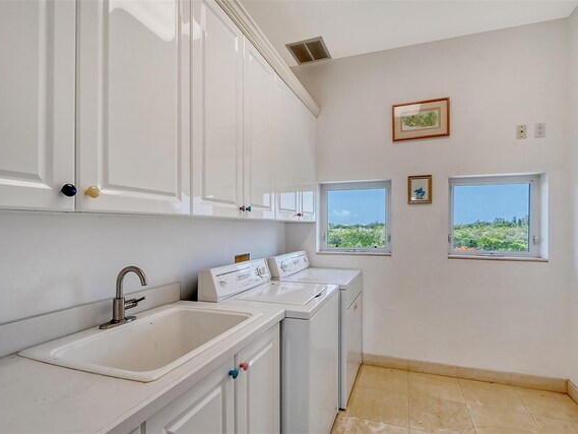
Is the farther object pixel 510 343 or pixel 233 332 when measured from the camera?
pixel 510 343

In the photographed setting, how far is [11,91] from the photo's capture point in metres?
0.69

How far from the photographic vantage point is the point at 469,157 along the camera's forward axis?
7.41 feet

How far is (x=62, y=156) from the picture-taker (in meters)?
0.77

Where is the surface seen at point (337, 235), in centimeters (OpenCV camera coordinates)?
(47, 18, 279)

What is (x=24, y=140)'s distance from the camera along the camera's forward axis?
0.71 m

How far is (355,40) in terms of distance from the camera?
7.70 feet

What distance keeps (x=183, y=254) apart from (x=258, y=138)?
781 millimetres

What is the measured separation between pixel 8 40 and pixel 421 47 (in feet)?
8.71

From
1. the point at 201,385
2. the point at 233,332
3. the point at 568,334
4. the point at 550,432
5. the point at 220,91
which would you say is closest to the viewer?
the point at 201,385

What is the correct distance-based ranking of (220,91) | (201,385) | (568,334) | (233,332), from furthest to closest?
(568,334), (220,91), (233,332), (201,385)

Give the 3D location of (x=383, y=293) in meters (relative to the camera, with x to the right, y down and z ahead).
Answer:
(0.82, 0.66, 2.48)

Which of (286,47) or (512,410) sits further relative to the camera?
(286,47)

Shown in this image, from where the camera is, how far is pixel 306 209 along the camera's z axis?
2.45 metres

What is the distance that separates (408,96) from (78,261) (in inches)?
99.9

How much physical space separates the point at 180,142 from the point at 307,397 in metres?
1.24

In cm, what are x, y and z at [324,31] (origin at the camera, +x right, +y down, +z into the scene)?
(28, -142, 223)

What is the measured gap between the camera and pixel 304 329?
134cm

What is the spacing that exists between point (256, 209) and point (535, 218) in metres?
2.19

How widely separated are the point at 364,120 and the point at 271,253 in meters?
1.44

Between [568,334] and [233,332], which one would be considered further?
[568,334]

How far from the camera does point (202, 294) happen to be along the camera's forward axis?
1575mm

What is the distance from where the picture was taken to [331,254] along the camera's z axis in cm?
267
